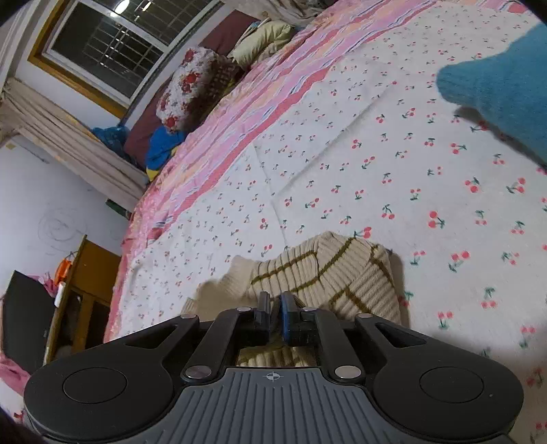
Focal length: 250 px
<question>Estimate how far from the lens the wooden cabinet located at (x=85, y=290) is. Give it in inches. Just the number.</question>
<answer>44.8</answer>
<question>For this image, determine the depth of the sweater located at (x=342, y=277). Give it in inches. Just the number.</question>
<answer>7.7</answer>
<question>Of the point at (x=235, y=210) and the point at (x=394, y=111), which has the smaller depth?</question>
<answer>point at (x=394, y=111)</answer>
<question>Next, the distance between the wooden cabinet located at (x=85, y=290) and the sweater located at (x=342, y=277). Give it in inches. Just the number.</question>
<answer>58.9</answer>
